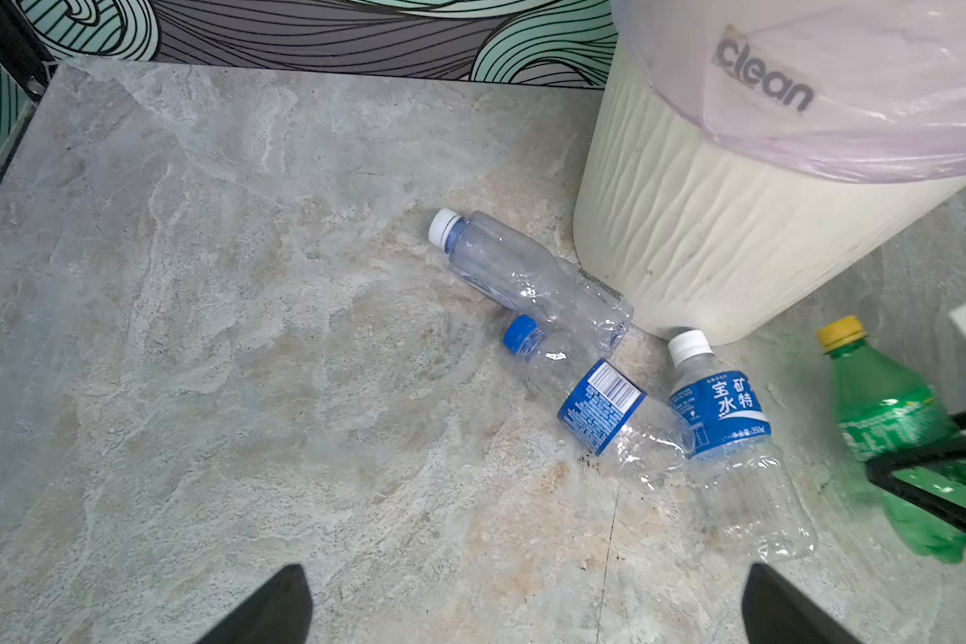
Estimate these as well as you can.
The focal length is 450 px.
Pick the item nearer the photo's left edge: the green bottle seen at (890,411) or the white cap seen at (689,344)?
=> The white cap.
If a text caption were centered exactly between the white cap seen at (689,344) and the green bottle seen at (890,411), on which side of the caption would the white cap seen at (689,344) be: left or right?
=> Left.
